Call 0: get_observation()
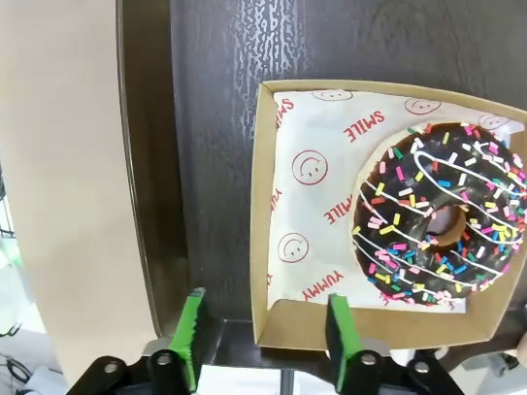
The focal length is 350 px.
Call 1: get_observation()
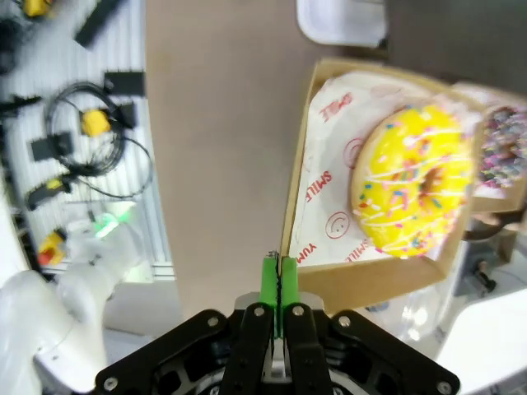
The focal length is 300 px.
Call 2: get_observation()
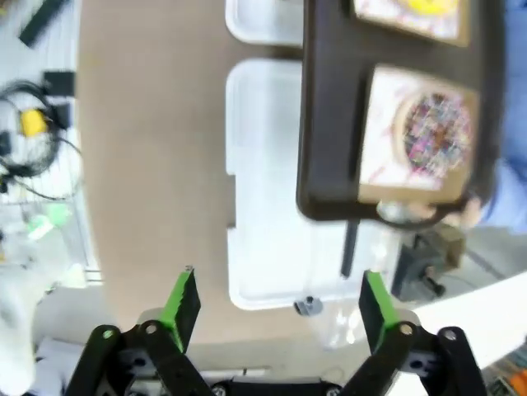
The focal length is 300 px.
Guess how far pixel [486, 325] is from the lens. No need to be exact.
888 millimetres.
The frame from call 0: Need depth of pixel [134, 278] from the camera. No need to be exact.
446 millimetres.
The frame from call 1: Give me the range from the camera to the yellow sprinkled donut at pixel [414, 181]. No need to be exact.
140 millimetres.
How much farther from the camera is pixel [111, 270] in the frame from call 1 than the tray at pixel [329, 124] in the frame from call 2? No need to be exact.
301 millimetres.
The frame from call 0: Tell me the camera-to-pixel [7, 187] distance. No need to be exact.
410 millimetres.
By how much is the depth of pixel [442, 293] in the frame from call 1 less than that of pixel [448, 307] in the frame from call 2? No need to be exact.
326 millimetres.
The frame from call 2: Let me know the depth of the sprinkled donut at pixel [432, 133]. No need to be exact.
280 millimetres.
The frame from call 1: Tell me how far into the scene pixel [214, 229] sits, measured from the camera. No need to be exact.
548 millimetres.
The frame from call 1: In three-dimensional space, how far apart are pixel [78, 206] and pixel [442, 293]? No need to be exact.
835 millimetres.
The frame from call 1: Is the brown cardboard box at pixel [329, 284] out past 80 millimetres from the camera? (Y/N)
Y.
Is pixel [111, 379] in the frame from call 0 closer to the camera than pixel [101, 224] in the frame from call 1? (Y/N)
Y.
